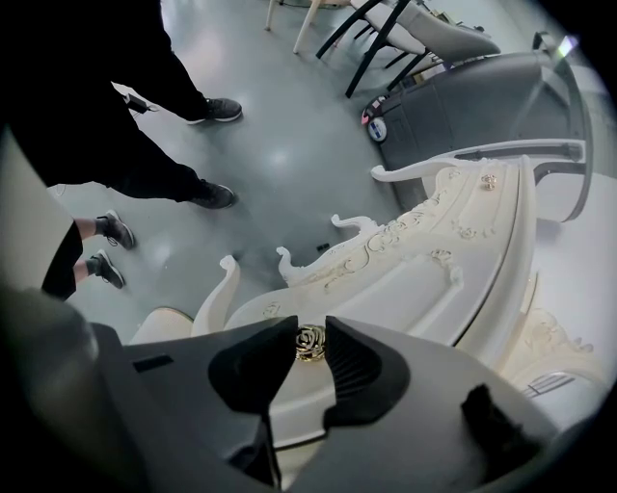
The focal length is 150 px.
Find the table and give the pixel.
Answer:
(453, 242)

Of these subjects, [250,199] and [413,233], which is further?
[250,199]

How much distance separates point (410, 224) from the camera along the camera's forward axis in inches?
9.43

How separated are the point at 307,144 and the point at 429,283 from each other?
782mm

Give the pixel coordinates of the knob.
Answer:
(308,344)

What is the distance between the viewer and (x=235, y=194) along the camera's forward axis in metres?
0.627

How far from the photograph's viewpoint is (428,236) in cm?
19.9

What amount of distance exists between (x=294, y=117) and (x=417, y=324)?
0.897 m

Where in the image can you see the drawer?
(296, 400)

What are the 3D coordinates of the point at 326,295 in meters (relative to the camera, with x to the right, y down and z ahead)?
(0.022, 0.070, 0.201)

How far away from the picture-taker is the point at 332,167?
0.728 metres

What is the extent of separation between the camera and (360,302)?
170mm

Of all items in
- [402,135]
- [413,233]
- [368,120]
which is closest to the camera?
[413,233]

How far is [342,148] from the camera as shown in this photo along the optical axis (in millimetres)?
716

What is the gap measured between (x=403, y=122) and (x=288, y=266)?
88.2cm

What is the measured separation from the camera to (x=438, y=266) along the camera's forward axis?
0.150 m

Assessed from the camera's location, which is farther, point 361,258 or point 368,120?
point 368,120

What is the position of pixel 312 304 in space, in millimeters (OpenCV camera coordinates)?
(3, 83, 197)

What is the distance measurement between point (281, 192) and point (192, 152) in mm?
485

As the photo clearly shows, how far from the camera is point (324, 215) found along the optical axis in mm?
791
